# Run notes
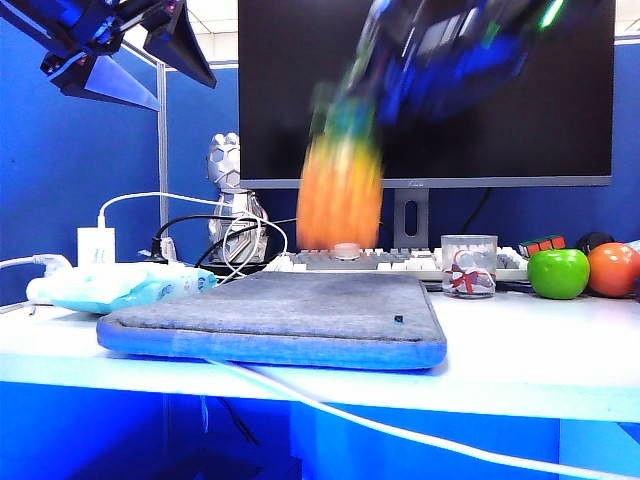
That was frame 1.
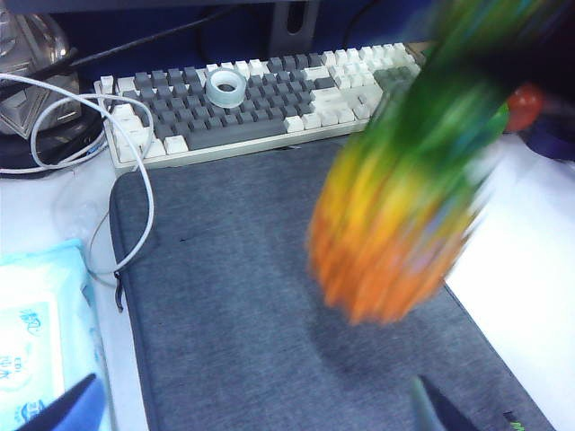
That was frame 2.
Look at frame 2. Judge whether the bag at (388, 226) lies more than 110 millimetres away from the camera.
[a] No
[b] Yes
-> [b] Yes
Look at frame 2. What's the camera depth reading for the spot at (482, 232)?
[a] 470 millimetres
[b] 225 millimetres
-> [a] 470 millimetres
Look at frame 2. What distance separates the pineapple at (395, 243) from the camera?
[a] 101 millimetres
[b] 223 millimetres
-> [b] 223 millimetres
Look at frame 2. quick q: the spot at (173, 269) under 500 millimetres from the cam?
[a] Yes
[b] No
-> [a] Yes
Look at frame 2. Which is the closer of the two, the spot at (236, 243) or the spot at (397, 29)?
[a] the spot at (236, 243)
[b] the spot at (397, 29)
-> [a] the spot at (236, 243)
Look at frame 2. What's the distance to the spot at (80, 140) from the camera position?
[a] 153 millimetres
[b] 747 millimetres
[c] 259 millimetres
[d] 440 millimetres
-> [d] 440 millimetres
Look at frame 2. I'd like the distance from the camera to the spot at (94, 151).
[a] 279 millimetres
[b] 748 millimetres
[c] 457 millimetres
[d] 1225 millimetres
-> [c] 457 millimetres
